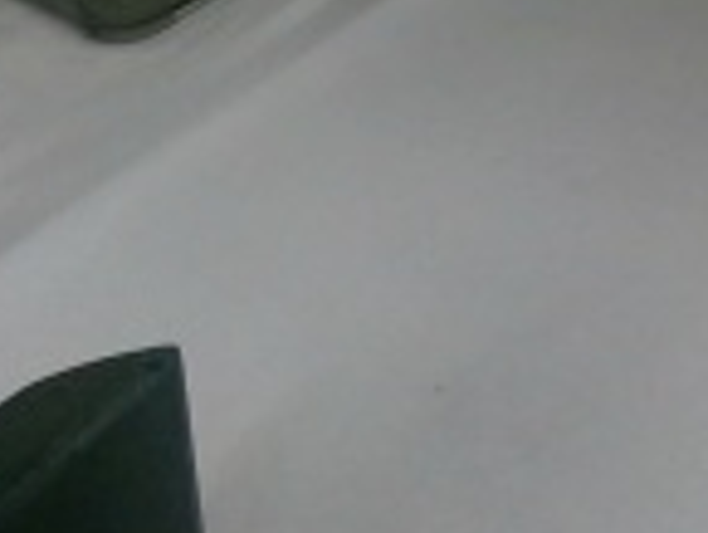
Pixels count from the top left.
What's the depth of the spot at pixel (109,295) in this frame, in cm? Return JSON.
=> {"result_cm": 18.9}
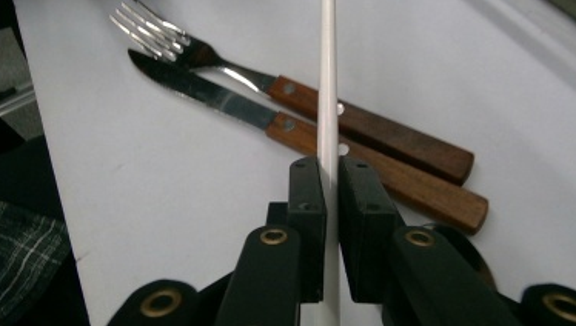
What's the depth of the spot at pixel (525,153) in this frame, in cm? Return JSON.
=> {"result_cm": 14.0}
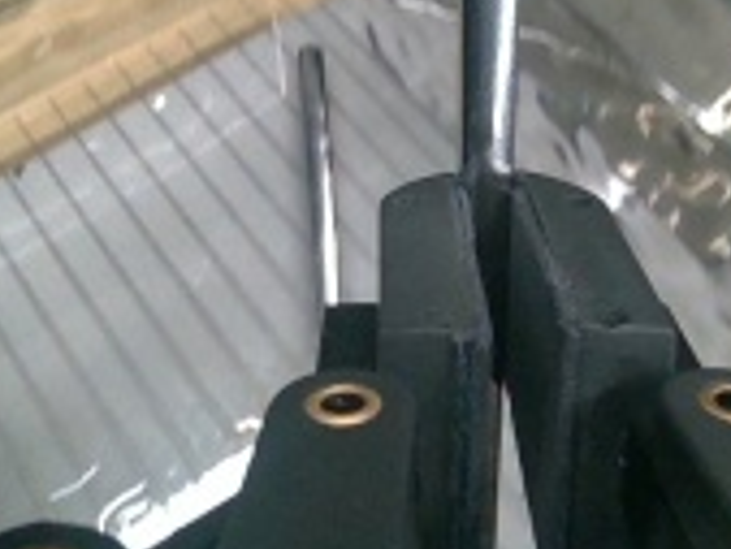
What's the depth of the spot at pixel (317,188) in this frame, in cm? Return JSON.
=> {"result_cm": 24.3}
